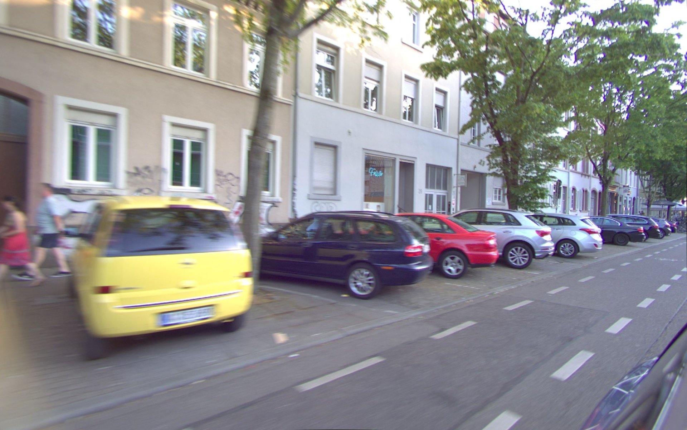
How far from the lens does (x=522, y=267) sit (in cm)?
976

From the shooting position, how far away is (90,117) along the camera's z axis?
8313mm

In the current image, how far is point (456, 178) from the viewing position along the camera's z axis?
18047 mm

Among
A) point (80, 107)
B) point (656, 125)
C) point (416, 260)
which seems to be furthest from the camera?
point (656, 125)

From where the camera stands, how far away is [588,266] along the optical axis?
10291 millimetres

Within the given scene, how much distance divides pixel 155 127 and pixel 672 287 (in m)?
12.3

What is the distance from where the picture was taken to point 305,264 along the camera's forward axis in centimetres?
666

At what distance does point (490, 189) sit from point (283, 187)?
14.2 metres

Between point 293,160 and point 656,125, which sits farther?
point 656,125

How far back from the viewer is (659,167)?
29.2 m

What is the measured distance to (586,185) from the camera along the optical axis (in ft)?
105

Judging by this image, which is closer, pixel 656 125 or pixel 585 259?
pixel 585 259

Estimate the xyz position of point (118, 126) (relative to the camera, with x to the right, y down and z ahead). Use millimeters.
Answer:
(-5324, -1959, 8586)

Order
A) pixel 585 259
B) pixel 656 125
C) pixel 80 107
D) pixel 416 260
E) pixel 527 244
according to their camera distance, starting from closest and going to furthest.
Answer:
pixel 416 260 < pixel 80 107 < pixel 527 244 < pixel 585 259 < pixel 656 125

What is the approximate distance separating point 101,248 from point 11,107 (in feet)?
24.5

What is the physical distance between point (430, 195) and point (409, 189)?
3.21 m

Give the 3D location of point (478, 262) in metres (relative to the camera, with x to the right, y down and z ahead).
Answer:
(3.18, 1.13, 8.06)

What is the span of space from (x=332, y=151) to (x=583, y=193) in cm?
2842

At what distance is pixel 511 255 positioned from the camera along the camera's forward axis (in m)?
9.80

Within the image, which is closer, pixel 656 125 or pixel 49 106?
pixel 49 106

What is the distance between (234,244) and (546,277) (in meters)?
7.76

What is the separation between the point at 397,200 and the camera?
15227 mm

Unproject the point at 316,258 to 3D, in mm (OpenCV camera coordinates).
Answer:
(-407, 849, 6532)
